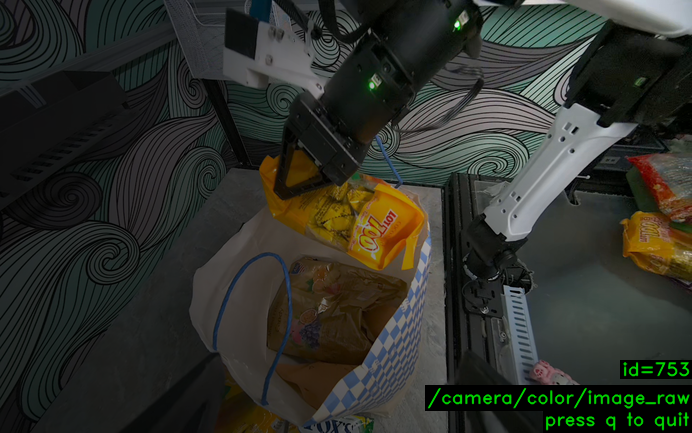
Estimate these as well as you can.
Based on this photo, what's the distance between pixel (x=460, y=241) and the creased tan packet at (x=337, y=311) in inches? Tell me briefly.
Straight-line distance, pixel (x=460, y=241) to the creased tan packet at (x=337, y=311): 13.6in.

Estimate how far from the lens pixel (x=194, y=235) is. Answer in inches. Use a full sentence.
In camera coordinates, pixel (x=194, y=235) has a depth of 26.9in.

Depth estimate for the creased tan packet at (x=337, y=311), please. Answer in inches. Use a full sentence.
The estimated depth of the creased tan packet at (x=337, y=311) from the camera is 17.2in.

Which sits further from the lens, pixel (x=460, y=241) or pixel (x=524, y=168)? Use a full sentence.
When pixel (x=524, y=168) and pixel (x=460, y=241) are compared by camera distance, the farther is pixel (x=460, y=241).

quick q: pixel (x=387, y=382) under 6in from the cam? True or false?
false

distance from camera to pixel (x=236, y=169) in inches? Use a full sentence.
The z-distance from the camera to pixel (x=236, y=169) is 33.8in.

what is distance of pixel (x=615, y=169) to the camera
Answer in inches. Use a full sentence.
Pixel (x=615, y=169) is at a depth of 24.9in.

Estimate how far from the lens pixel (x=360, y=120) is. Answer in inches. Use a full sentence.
The estimated depth of pixel (x=360, y=120) from the camera is 7.3in.

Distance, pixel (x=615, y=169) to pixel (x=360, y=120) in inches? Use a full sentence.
Pixel (x=615, y=169) and pixel (x=360, y=120) sit about 32.8in from each other.

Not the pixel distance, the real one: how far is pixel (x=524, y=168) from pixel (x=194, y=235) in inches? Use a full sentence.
The distance from pixel (x=524, y=168) to pixel (x=194, y=235) is 30.2in.

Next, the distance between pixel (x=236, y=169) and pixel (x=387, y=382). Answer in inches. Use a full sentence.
The 3D distance between pixel (x=236, y=169) and pixel (x=387, y=382) comes to 31.4in.

